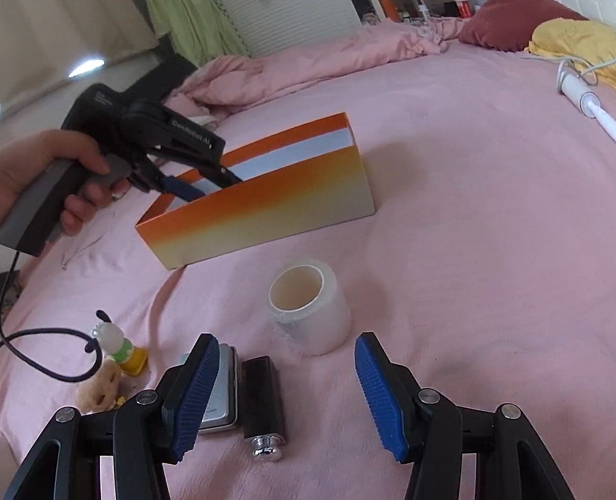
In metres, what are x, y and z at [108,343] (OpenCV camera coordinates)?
(-0.155, 0.072, 0.182)

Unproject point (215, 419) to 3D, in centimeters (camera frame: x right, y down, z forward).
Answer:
(-4.7, 8.8, 12.8)

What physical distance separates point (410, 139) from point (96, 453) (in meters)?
0.377

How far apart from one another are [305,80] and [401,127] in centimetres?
69.1

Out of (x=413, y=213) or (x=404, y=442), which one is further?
(x=413, y=213)

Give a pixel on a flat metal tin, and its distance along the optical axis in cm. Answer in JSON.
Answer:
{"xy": [225, 388], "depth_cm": 14.3}

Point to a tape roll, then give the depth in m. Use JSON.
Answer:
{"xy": [310, 307], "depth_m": 0.145}

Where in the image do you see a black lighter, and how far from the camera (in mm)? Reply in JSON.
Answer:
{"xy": [263, 397], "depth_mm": 138}

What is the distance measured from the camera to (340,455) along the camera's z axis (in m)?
0.112

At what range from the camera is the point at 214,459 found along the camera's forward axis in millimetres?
127

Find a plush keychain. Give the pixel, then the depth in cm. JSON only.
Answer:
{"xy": [101, 390], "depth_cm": 16.4}

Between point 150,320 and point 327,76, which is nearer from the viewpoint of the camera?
point 150,320

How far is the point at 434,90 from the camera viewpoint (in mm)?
437

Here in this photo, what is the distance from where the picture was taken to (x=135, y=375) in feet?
0.647

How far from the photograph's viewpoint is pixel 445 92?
0.413 meters

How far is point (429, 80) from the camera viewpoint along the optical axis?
49.5 cm

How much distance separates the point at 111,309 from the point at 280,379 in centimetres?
26.0

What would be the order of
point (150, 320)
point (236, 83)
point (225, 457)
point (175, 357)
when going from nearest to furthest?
point (225, 457), point (175, 357), point (150, 320), point (236, 83)

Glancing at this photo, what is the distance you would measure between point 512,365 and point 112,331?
0.266m

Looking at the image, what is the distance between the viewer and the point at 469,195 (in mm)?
211

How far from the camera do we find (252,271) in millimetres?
247
